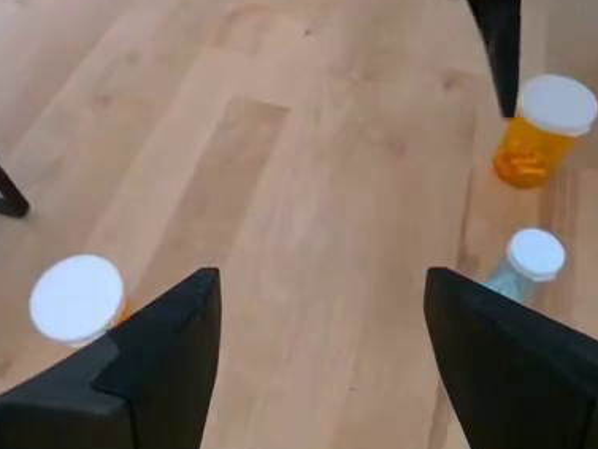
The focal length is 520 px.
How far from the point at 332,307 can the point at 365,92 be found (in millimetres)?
186

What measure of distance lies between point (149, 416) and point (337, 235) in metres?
0.28

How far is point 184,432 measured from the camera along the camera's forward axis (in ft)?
0.26

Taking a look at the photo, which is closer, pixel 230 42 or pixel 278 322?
pixel 278 322

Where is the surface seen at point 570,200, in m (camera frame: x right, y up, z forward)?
(0.184, 0.017, 0.357)

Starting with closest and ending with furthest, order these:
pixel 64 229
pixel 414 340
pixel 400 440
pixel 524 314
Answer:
pixel 524 314 < pixel 400 440 < pixel 414 340 < pixel 64 229

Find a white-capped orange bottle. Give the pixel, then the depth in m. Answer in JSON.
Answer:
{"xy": [76, 300], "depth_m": 0.240}

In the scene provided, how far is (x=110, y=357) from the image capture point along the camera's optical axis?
0.07 meters

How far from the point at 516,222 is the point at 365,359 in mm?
141

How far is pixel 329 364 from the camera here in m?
0.29

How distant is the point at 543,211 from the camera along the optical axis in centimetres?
35.2

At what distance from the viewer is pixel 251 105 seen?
0.40 meters

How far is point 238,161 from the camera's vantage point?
371mm

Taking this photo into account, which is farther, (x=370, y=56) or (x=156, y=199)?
(x=370, y=56)

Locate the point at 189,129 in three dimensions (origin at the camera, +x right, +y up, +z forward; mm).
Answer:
(-84, 73, 387)

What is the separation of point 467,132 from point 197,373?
0.35m

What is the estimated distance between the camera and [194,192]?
35.6 centimetres

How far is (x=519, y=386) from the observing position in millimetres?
73
